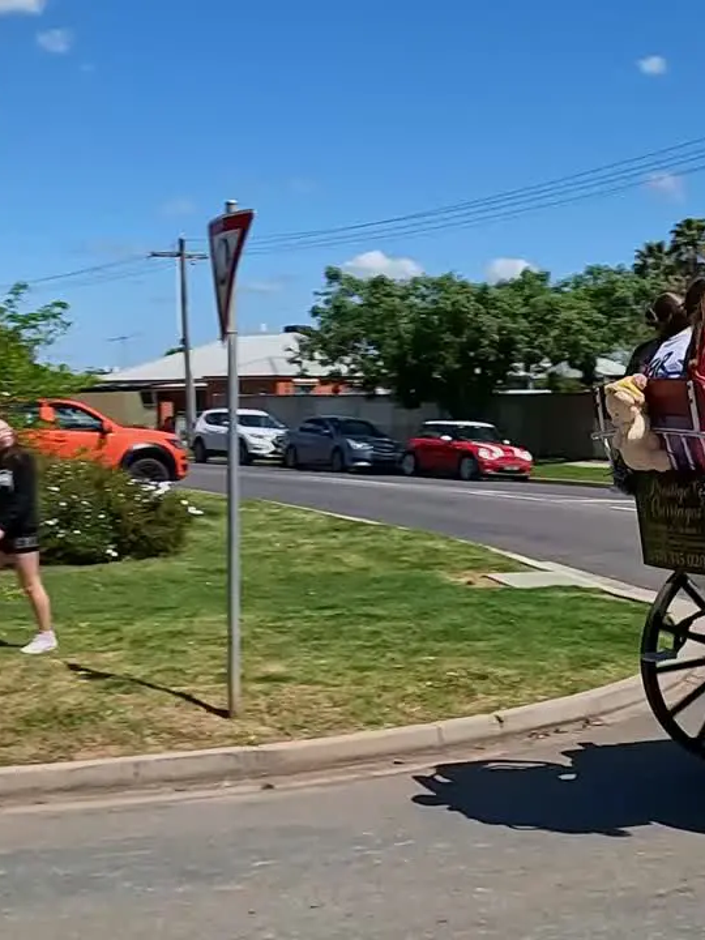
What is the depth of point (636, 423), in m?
6.043
